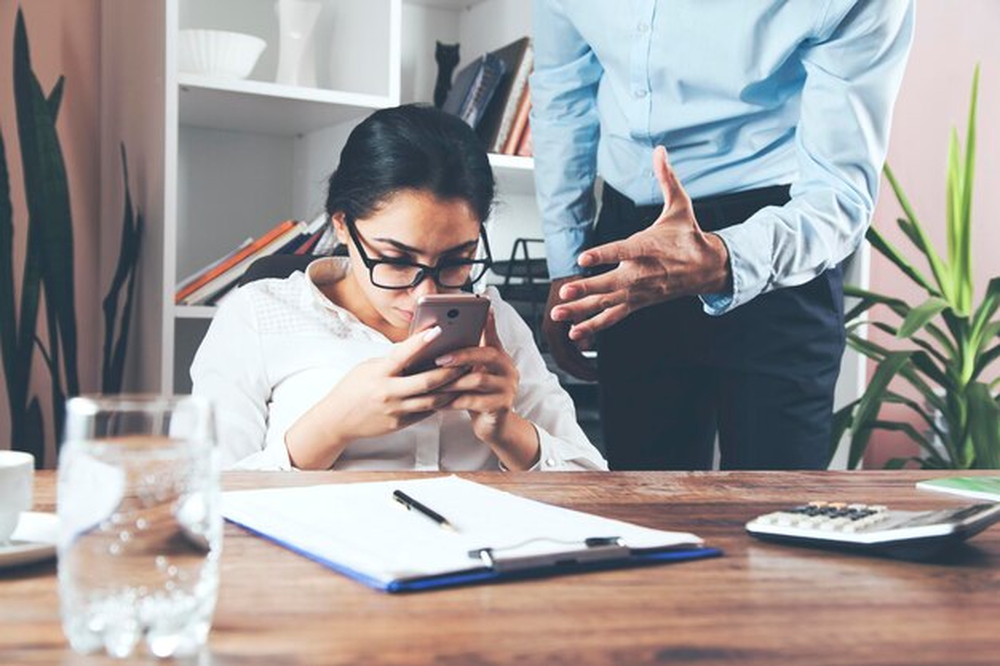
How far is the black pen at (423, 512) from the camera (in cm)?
88.7
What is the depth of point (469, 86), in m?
2.615
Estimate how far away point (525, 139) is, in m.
2.645
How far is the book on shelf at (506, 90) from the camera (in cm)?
261.9
